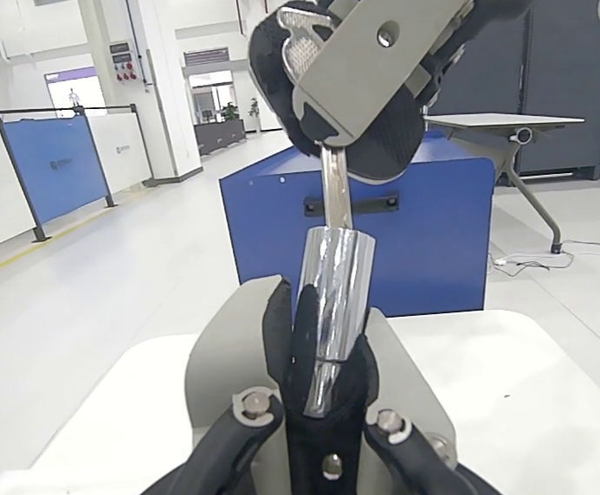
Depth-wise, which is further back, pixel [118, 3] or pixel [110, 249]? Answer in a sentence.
Ranking pixel [118, 3] and pixel [110, 249] by depth, the farther comes out as pixel [118, 3].
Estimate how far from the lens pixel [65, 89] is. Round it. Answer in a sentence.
The distance from the camera to pixel [65, 89] is 6.3 meters.
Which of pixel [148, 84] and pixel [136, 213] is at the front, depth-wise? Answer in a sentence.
The nearer to the camera, of pixel [148, 84] and pixel [136, 213], is pixel [136, 213].
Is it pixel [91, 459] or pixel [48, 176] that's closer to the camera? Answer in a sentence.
Pixel [91, 459] and pixel [48, 176] differ in depth, and the closer of them is pixel [91, 459].
